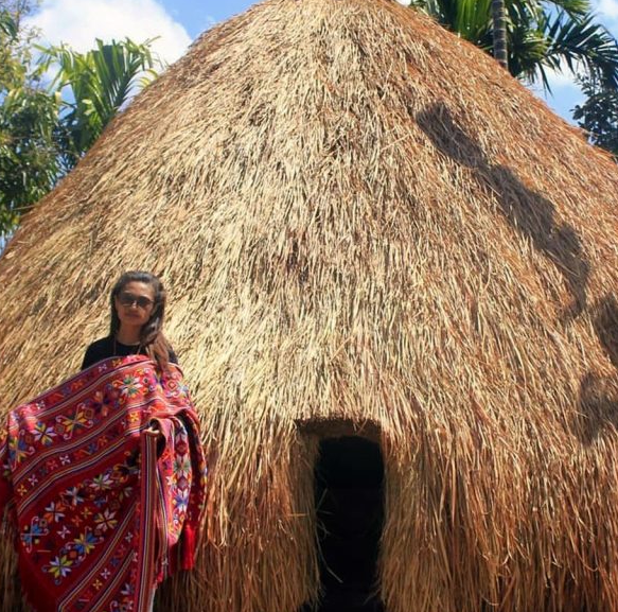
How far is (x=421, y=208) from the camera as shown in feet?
19.7

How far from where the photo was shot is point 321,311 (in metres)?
5.46

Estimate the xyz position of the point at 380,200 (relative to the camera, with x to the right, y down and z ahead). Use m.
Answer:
(0.39, -0.58, 6.03)

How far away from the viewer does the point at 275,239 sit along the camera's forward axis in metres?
5.78

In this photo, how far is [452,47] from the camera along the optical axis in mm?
7512

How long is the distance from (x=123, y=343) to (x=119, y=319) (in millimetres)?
102

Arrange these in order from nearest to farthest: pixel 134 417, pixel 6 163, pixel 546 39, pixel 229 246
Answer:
pixel 134 417 → pixel 229 246 → pixel 6 163 → pixel 546 39

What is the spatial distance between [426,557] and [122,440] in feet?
4.67

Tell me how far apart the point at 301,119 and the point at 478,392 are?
2.18m

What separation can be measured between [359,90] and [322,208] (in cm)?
112

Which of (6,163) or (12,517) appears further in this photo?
(6,163)

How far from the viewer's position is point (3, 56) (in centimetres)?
1646

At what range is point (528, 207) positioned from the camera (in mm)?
6306

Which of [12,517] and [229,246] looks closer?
[12,517]

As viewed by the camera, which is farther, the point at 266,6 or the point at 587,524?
the point at 266,6

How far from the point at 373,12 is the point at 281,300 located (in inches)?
112

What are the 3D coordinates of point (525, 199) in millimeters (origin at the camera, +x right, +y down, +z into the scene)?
(1252, -614, 6349)

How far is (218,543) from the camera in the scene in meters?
4.82

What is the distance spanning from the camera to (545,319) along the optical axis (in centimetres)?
565

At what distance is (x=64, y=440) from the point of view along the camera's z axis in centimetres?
472

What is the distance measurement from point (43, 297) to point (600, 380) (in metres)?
2.96

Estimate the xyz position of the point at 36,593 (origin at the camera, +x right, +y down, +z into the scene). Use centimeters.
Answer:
(-115, 121, 471)

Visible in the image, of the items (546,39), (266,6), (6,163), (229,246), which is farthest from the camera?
(546,39)
